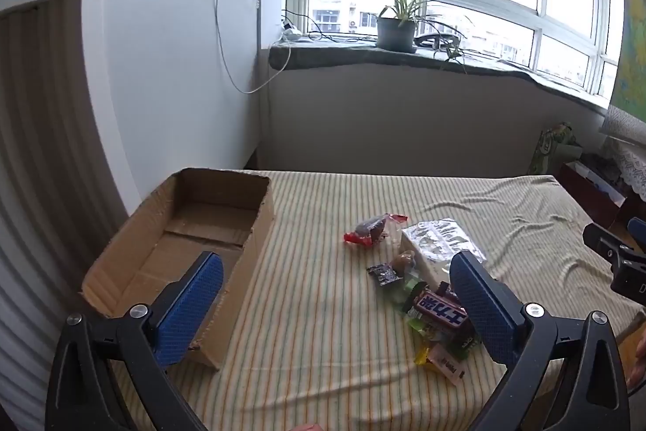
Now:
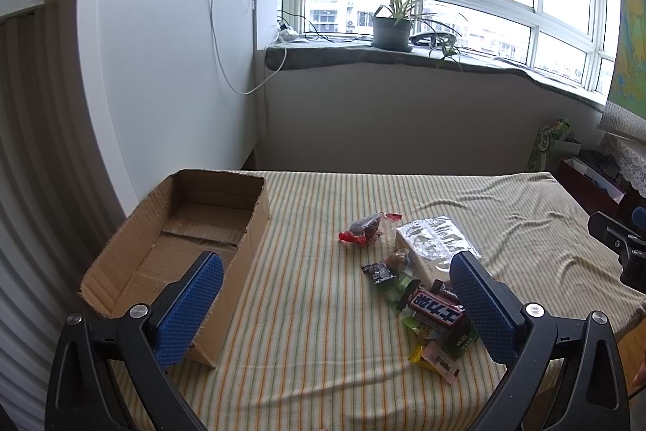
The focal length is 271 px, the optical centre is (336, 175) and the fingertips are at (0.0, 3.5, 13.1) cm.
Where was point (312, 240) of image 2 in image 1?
[317, 241]
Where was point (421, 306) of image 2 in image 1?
[428, 308]
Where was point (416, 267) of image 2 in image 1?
[422, 269]
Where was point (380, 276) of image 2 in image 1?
[386, 278]
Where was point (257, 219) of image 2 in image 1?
[263, 219]
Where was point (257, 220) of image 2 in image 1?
[262, 220]
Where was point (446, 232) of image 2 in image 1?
[451, 234]
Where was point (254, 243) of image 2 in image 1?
[259, 244]
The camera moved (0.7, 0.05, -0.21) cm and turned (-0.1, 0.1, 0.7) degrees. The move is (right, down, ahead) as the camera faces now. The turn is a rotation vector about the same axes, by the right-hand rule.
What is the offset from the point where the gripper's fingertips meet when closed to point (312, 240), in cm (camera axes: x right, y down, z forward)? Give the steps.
In image 1: (317, 241)
Lens distortion: small
Corrected for the turn = (317, 241) rotated by (0.1, -0.1, -0.7) degrees = (317, 241)
Parallax in x = 317 - 312 = 5 px, too small to triangulate
Estimated depth ~ 35.8 cm
Right of the camera ~ -3.3 cm
Down from the camera ~ 8.9 cm
From the fingertips = (right, down, depth) - fingertips = (-3.3, 8.9, 35.8) - (0.0, 3.5, 13.1) = (-3.3, 5.4, 22.7) cm
Between the fingers? no
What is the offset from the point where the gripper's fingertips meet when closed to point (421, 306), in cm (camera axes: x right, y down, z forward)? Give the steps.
In image 1: (428, 308)
Lens distortion: too large to triangulate
Estimated depth ~ 23.6 cm
Right of the camera ~ 8.4 cm
Down from the camera ~ 12.9 cm
From the fingertips = (right, down, depth) - fingertips = (8.4, 12.9, 23.6) - (0.0, 3.5, 13.1) = (8.4, 9.4, 10.5) cm
Between the fingers? no
